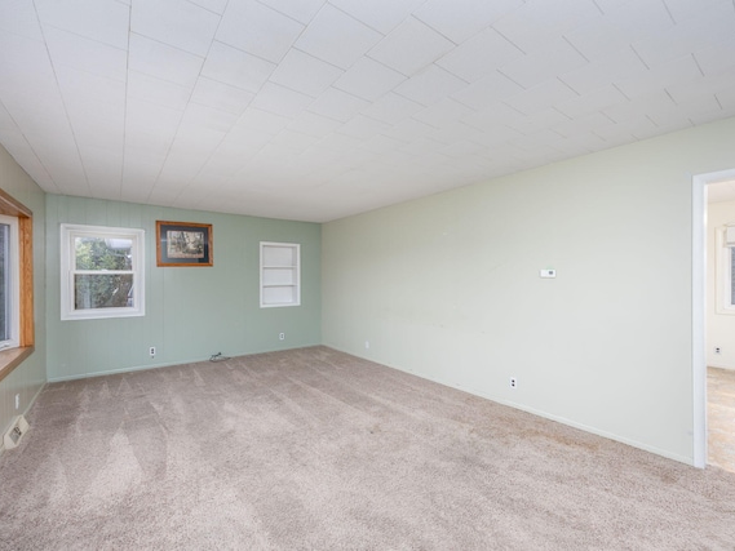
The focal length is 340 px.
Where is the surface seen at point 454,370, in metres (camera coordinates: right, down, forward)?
(1.07, 1.19, 4.34)

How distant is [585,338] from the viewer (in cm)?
319

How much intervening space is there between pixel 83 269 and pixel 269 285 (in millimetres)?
2779

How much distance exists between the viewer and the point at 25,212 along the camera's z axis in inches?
125

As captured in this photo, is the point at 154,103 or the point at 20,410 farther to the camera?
the point at 20,410

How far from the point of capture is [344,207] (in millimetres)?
5284

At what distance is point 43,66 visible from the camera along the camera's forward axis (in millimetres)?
1648

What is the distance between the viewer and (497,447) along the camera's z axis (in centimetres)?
284

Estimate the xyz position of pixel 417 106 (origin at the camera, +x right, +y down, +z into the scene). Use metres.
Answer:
(0.32, -1.08, 2.21)

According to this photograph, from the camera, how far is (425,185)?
412 cm

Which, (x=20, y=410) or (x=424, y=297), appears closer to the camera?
(x=20, y=410)

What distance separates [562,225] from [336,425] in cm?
285

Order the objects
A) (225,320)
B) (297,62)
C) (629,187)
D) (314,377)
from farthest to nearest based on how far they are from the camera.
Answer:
(225,320) > (314,377) > (629,187) > (297,62)

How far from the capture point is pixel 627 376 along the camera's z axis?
2.96 metres

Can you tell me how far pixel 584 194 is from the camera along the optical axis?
320 centimetres

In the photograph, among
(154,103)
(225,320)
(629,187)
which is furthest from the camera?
(225,320)

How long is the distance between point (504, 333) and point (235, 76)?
342cm

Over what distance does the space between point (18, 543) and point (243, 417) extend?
1752 mm

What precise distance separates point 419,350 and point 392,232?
178 centimetres

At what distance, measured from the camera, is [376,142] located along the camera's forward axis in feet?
9.16

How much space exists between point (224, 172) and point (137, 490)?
2.80m

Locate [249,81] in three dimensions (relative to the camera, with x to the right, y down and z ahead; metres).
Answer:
(-0.66, -1.07, 1.87)
